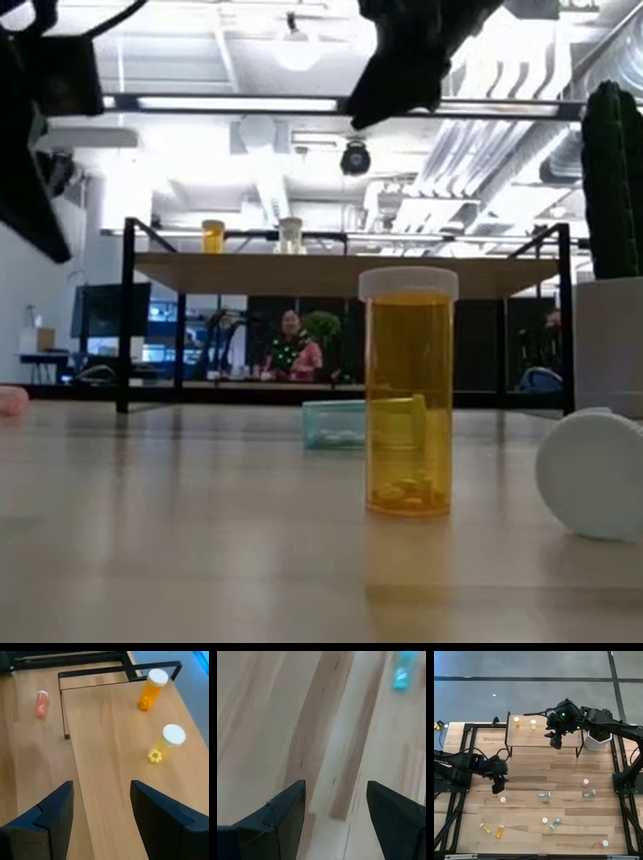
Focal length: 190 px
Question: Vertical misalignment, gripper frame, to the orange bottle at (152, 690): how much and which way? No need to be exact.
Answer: up 0.05 m

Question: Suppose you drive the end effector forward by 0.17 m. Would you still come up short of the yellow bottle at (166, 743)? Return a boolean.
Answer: false

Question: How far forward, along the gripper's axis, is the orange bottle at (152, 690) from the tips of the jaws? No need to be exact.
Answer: 0.18 m

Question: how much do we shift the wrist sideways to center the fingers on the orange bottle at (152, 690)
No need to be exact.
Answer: right 0.08 m

